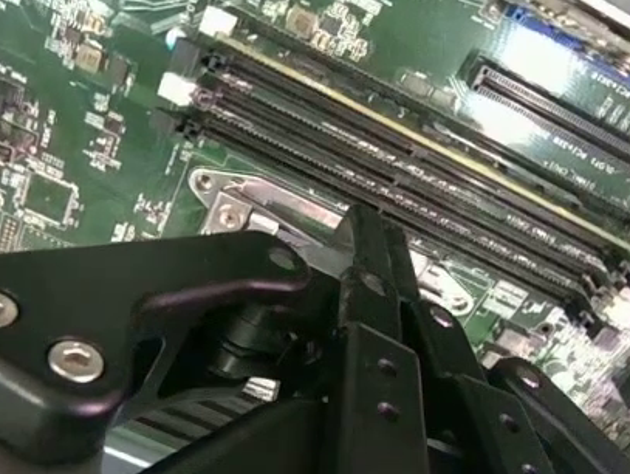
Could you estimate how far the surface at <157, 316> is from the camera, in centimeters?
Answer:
8.7 centimeters
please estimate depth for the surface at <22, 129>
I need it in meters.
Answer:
0.198 meters
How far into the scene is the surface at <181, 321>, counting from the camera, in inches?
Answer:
3.6 inches
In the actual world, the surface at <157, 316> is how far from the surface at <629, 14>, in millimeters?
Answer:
92 millimeters
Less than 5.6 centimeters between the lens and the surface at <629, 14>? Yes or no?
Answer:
no
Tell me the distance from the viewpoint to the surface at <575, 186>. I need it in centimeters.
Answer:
18.8 centimeters
